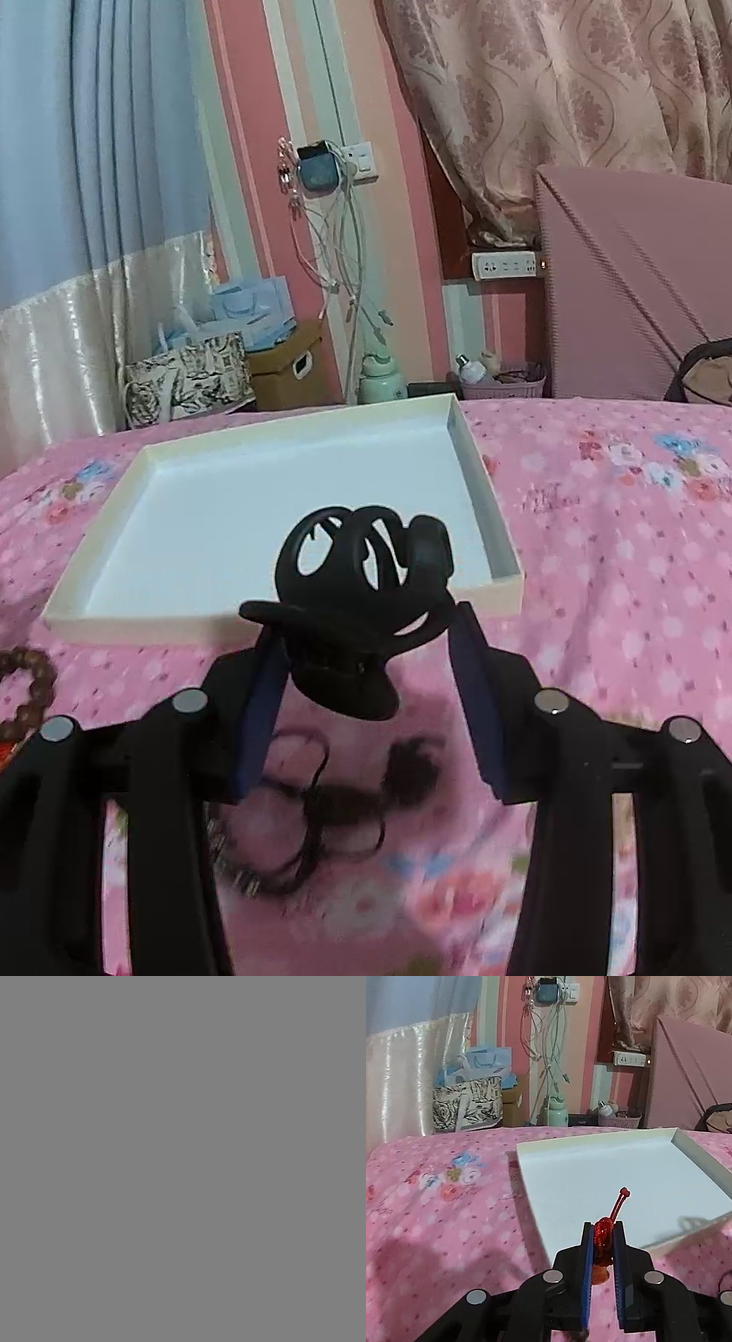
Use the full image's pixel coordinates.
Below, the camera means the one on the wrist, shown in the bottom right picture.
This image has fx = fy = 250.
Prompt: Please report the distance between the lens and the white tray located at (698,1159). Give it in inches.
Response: 16

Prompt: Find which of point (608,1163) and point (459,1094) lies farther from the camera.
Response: point (459,1094)

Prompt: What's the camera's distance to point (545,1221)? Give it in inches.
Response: 12

